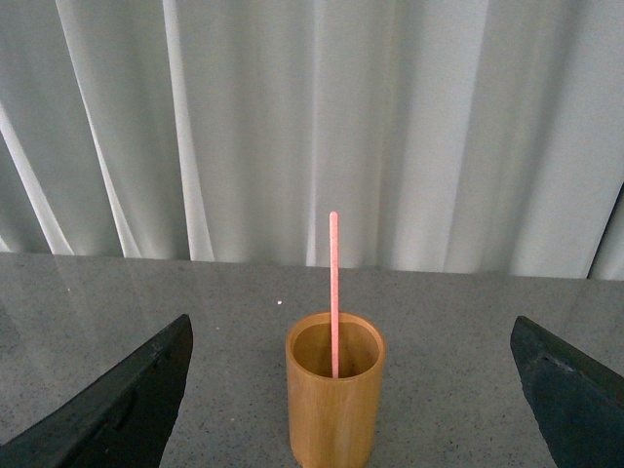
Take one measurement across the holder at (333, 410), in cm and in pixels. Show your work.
Actual size ~ 7.5 cm
Opposite edges: (288, 390), (380, 390)
Apparent size = 380 - 288 = 92 px
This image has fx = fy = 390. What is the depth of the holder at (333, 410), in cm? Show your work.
Distance from the camera = focal length * actual size / apparent size = 390 * 7.5 / 92 = 31.8 cm
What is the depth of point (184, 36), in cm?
46.8
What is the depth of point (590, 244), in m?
0.585
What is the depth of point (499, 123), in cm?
51.1
